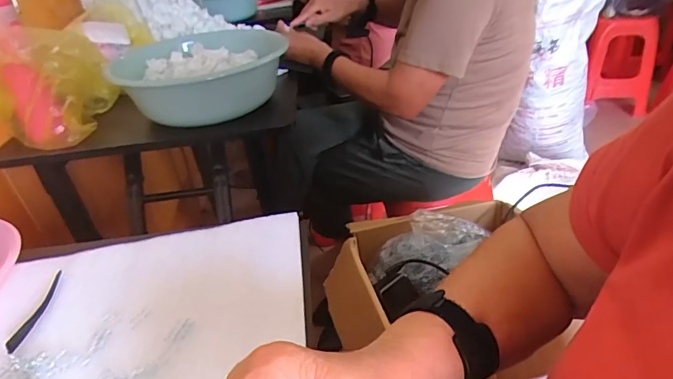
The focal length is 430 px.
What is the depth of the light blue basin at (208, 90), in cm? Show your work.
Endpoints: (105, 75), (287, 48)
True size ~ 32.3 cm
Size in the image = sqrt((287 - 105)**2 + (75 - 48)**2) = 184 px
Depth = focal length * true size / size in the image = 430 * 32.3 / 184 = 75.5 cm
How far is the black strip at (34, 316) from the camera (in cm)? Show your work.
Endpoints: (61, 274), (6, 351)
True size ~ 8.1 cm
Size in the image = sqrt((61 - 6)**2 + (351 - 274)**2) = 95 px
Depth = focal length * true size / size in the image = 430 * 8.1 / 95 = 36.7 cm
